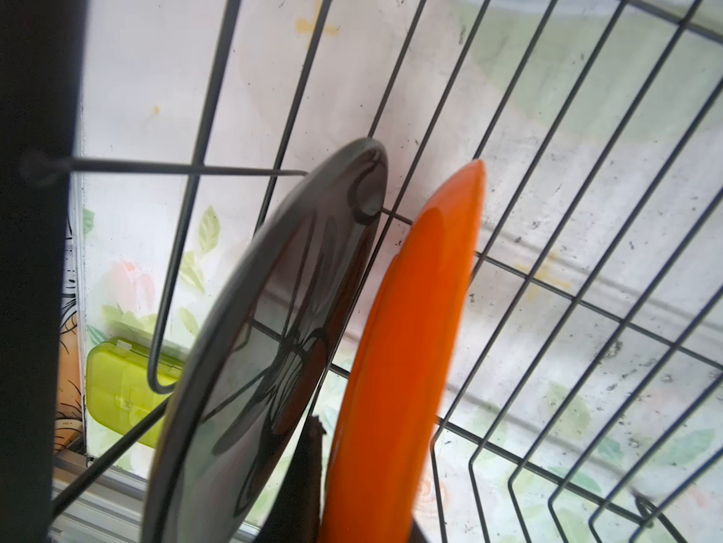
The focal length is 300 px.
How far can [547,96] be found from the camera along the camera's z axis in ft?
0.523

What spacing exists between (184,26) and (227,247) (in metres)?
0.127

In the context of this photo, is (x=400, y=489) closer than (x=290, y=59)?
Yes

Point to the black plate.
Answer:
(270, 352)

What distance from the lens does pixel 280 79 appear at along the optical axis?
0.172 metres

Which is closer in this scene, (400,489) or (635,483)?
(400,489)

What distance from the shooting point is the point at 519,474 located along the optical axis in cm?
22.6

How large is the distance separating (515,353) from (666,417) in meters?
0.095

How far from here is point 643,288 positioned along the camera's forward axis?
18.0cm

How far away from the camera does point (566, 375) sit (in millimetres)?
201

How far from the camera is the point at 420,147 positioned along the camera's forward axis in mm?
172

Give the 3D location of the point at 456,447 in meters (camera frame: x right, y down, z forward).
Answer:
(0.067, 0.117, 0.226)

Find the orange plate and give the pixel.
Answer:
(410, 352)

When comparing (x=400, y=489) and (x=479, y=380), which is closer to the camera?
(x=400, y=489)

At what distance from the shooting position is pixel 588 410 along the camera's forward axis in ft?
0.679

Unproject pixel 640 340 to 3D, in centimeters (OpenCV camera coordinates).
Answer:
(16.0, 3.7, 19.0)

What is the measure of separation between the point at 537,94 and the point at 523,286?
0.096 metres

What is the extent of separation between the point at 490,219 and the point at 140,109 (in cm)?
22.9

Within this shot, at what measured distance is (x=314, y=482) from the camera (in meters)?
0.070
